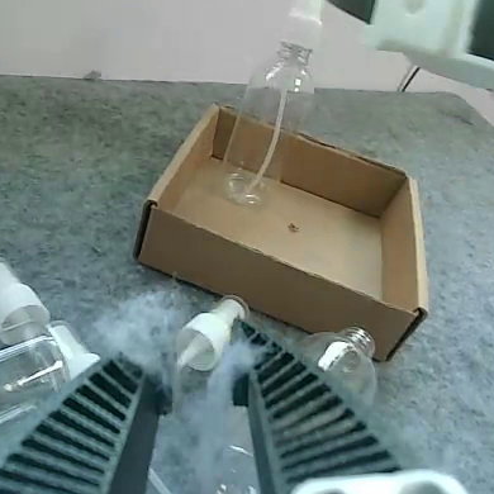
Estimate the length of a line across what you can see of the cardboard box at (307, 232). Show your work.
Physical size: about 15.6 cm
Edges: (162, 175), (427, 280)
Apparent size = sqrt((427 - 162)^2 + (280 - 175)^2) = 285 px
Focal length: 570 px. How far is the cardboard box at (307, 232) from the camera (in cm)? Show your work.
Distance from the camera = focal length * physical size / apparent size = 570 * 15.6 / 285 = 31.2 cm
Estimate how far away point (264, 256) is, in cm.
29.4
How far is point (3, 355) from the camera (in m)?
0.238
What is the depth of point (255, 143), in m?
0.379
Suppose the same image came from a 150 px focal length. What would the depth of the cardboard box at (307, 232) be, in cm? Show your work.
Distance from the camera = focal length * physical size / apparent size = 150 * 15.6 / 285 = 8.2 cm
